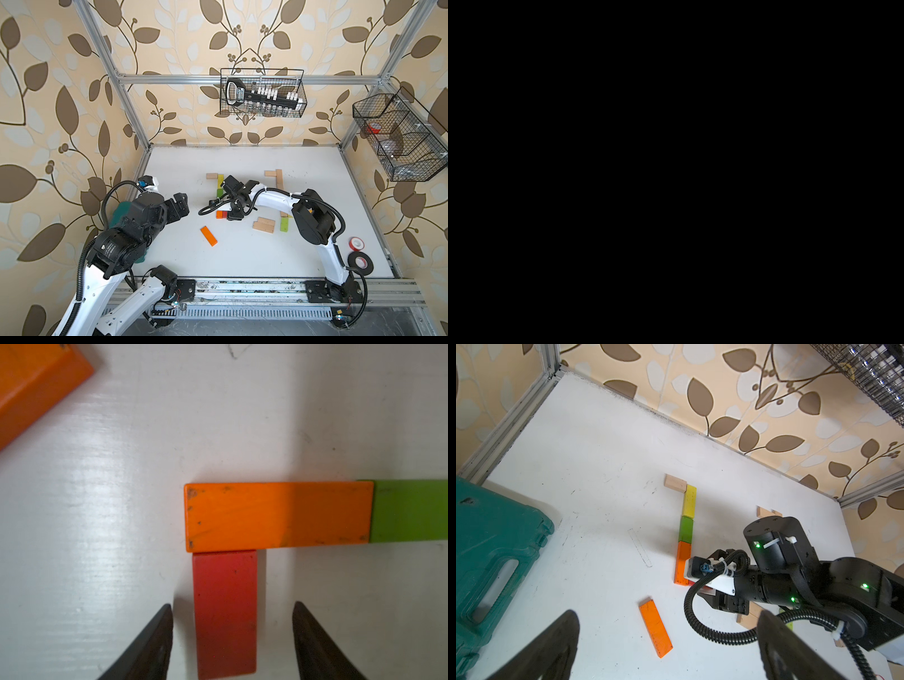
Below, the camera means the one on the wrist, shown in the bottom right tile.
Distance the end effector must still advance to draw level with the dark green case at x=456, y=564 in mm?
=> About 135 millimetres.
Does reaching the dark green case at x=456, y=564 mean moving the hand left or right?
=> Left.
